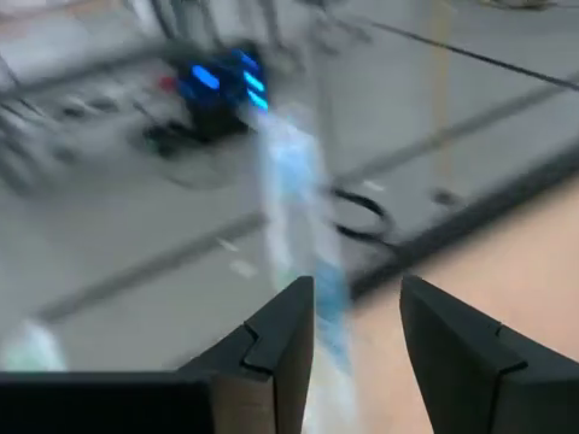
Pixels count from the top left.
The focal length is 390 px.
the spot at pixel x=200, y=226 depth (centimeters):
180
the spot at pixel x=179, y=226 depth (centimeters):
182
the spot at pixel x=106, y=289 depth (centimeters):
159
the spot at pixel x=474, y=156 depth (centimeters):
183
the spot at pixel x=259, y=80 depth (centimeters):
223
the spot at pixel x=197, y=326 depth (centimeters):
137
